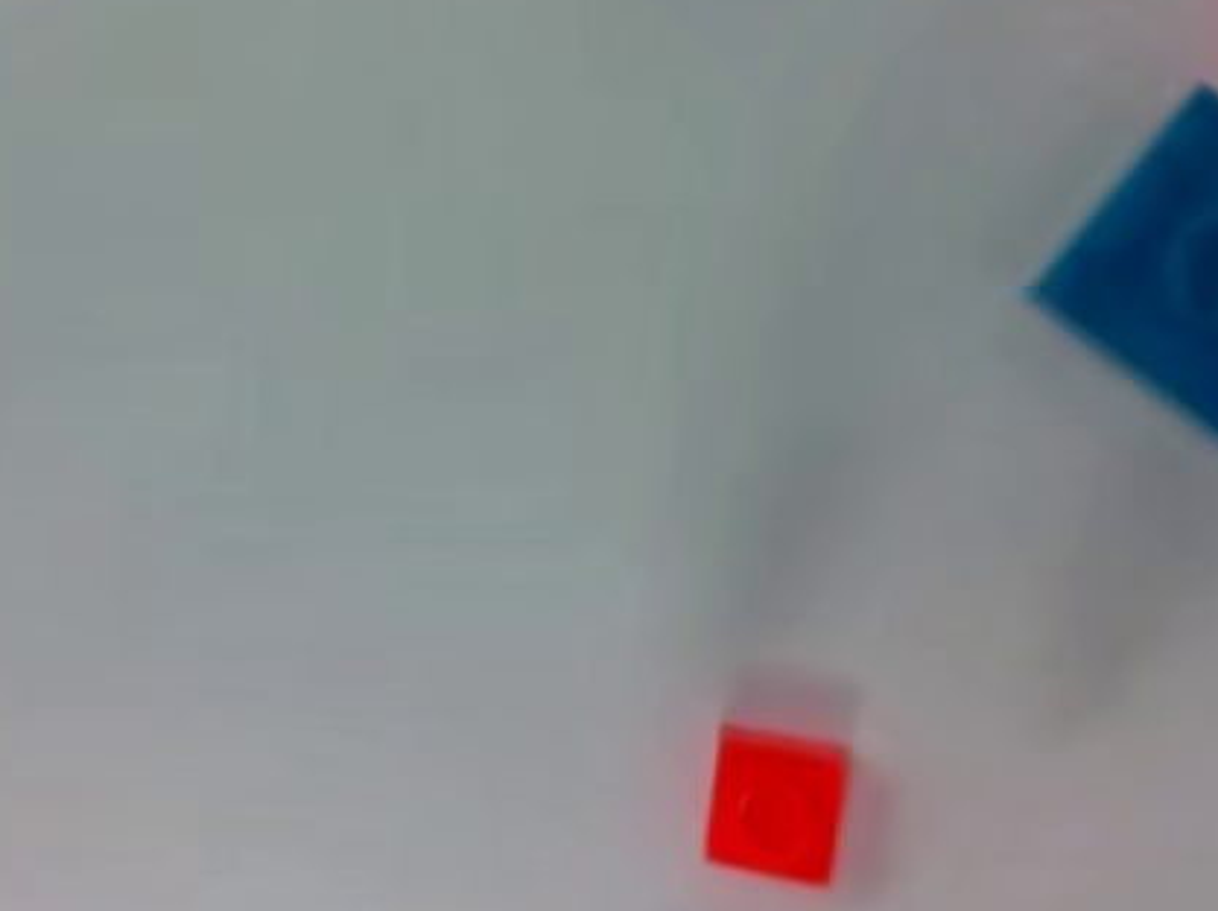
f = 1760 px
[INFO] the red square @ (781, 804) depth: 22.3 centimeters
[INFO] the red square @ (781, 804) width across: 1.6 centimeters
